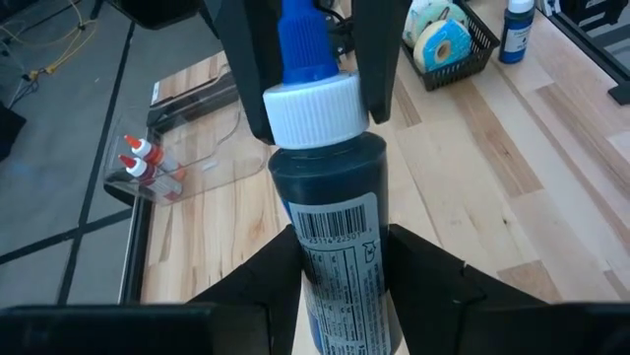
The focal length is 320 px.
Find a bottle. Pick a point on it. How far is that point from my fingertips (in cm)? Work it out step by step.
Where the fingertips would meet: at (346, 236), depth ≈ 11.0 cm
Bottle: at (329, 161), depth ≈ 8.1 cm
Forward = object depth - fingertip depth = 8.1 - 11.0 = -2.9 cm
Right of the fingertips ≈ -0.7 cm
Down from the fingertips ≈ -2.4 cm
Straight-line distance = √(forward² + right² + down²) = √((-2.9)² + (-0.7)² + (-2.4)²) = 3.8 cm
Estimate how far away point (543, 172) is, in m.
0.378
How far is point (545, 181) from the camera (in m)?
0.373
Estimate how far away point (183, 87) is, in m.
0.752
